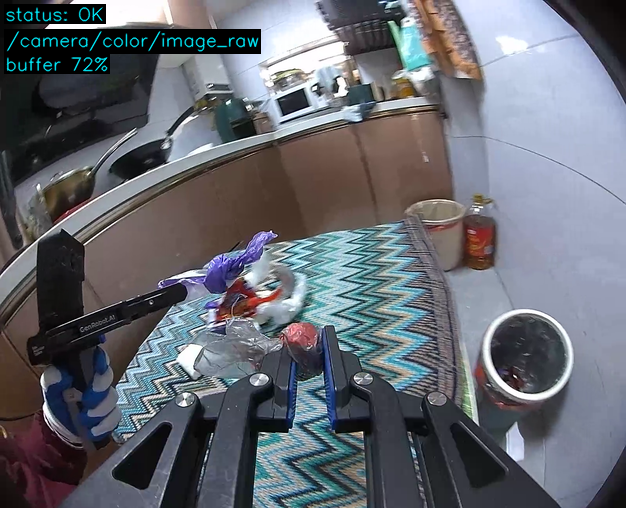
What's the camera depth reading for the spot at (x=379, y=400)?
Looks like 6.8 cm.
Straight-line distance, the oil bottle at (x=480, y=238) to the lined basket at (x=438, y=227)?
Around 22.3 cm.
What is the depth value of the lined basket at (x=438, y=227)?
About 88.6 cm from the camera.
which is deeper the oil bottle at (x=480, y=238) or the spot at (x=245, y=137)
The spot at (x=245, y=137) is the farther one.
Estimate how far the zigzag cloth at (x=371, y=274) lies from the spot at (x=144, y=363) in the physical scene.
Estimated: 47.8 cm.
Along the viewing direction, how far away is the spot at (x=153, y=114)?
Around 100.0 cm.
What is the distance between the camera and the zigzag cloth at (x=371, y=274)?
Close to 40.5 cm.
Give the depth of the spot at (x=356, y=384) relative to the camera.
It's 7.7 cm away.
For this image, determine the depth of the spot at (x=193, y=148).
About 133.8 cm.
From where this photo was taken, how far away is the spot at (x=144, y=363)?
That's 37.8 cm.
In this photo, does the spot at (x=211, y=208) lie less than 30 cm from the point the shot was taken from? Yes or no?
No.
